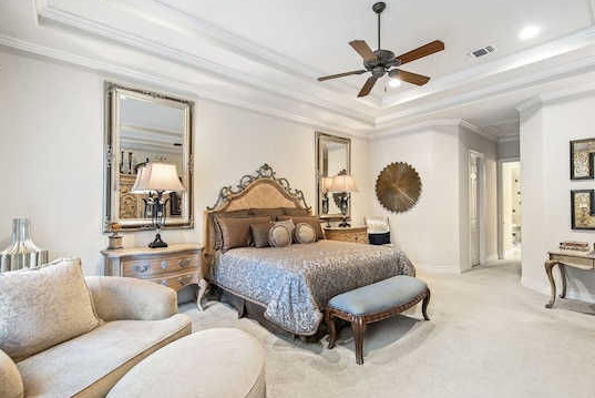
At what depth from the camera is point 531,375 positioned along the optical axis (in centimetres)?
221

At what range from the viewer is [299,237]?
4.06 meters

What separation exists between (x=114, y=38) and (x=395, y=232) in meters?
5.28

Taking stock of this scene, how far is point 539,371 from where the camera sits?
2.26m

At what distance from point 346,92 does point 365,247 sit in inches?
91.5

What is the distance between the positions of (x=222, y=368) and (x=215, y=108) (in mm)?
3431

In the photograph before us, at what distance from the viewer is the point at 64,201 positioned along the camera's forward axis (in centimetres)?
293

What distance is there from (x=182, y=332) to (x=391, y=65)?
2768 mm

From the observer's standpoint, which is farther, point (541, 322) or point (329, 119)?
point (329, 119)

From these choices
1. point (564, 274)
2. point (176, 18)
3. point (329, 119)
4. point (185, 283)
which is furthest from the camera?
point (329, 119)

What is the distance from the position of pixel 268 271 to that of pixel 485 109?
424 cm

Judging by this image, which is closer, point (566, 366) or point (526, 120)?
point (566, 366)

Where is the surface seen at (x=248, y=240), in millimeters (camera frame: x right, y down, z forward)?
(-629, 524, 3854)

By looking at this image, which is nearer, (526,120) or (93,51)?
(93,51)

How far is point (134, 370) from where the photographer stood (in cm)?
136

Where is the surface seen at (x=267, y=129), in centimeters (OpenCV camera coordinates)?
(-47, -107, 468)

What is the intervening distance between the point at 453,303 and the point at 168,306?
131 inches

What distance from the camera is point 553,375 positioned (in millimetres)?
2213

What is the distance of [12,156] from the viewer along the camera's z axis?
266 cm

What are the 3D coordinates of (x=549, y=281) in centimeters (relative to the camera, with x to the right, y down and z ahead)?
(326, 107, 410)

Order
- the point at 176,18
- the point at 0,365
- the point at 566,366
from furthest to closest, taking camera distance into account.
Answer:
1. the point at 176,18
2. the point at 566,366
3. the point at 0,365

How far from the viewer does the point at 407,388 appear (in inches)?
80.3

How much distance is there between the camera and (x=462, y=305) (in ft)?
12.1
